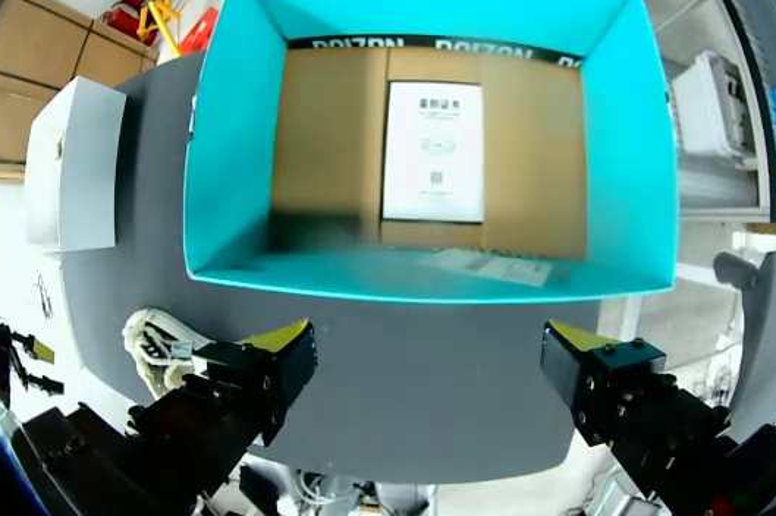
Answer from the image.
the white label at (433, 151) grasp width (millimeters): 112
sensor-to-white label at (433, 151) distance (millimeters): 347
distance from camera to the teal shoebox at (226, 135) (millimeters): 236
